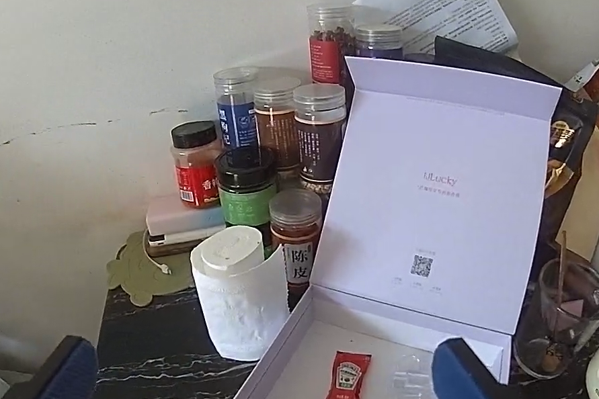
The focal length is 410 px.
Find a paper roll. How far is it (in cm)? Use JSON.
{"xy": [243, 306], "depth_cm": 38.1}
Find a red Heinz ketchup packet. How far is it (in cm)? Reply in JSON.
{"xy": [351, 367], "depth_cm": 39.9}
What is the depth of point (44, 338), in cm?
74.7
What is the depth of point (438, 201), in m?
0.39
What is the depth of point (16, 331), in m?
0.73
